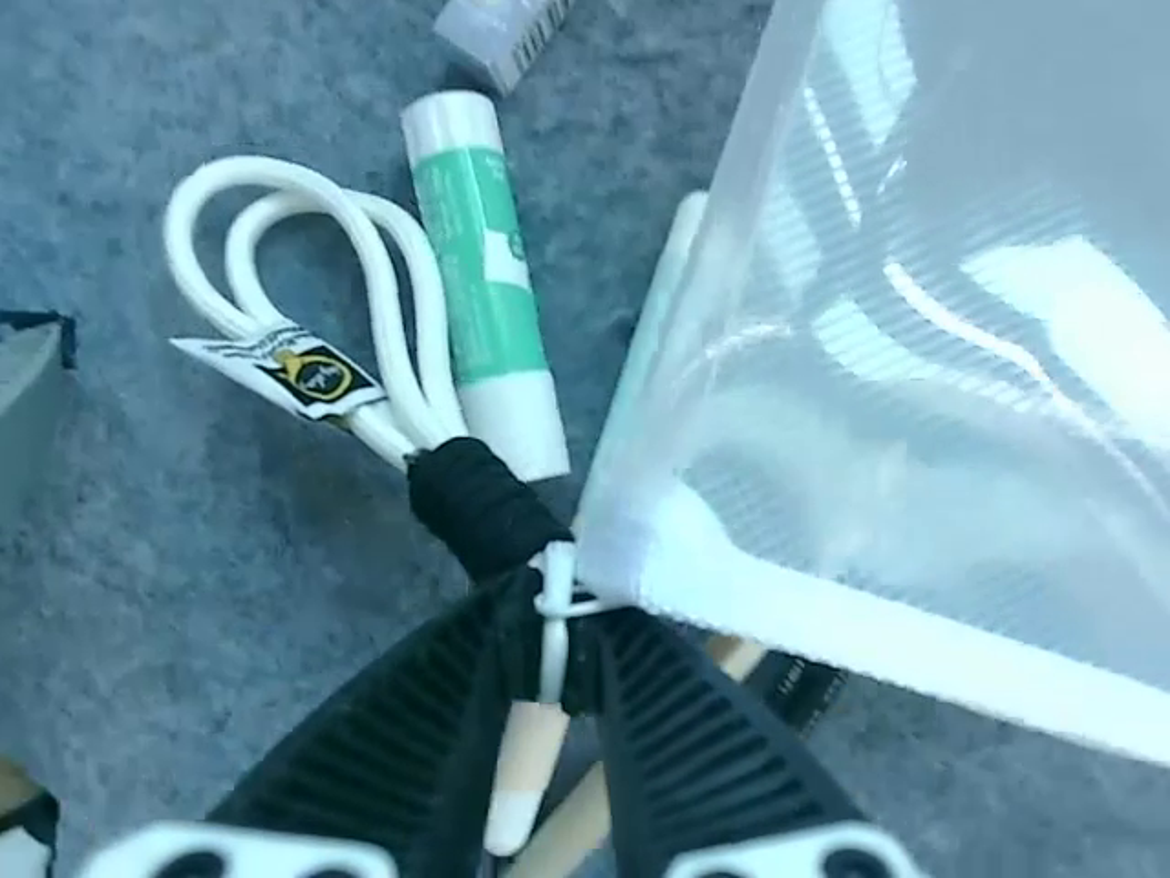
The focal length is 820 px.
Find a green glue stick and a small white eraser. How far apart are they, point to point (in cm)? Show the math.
Green glue stick: at (505, 388), depth ≈ 16.6 cm
Small white eraser: at (498, 37), depth ≈ 17.4 cm
Gap in the image plane ≈ 7.4 cm
Depth gap = 17.4 - 16.6 = 0.8 cm
Distance = sqrt(gap in the image plane^2 + depth gap^2) = sqrt(7.4^2 + 0.8^2) = 7.4 cm
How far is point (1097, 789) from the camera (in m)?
0.163
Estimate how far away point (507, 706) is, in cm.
11.4
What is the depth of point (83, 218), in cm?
19.3
